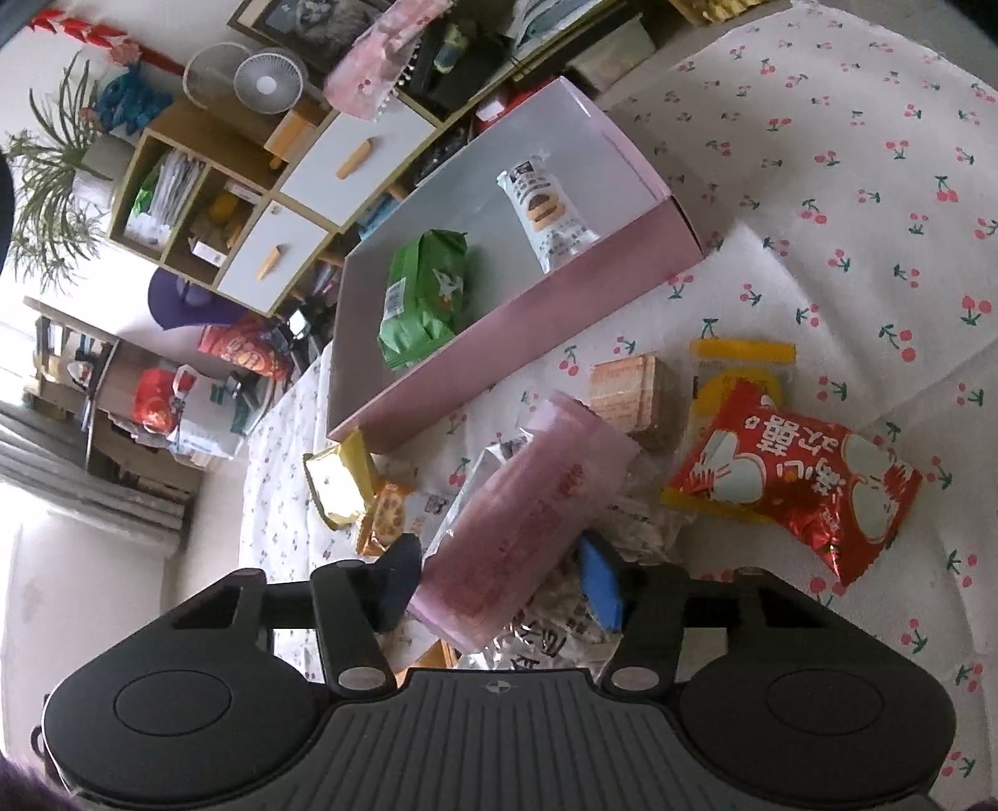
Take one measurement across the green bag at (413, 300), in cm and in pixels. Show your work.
Real span: about 5.3 cm
Edge pixels: (385, 299), (466, 302)
Apparent span = sqrt((466 - 385)^2 + (302 - 299)^2) = 81 px
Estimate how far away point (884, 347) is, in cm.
13.2
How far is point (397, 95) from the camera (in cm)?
78.9
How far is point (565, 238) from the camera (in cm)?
23.6
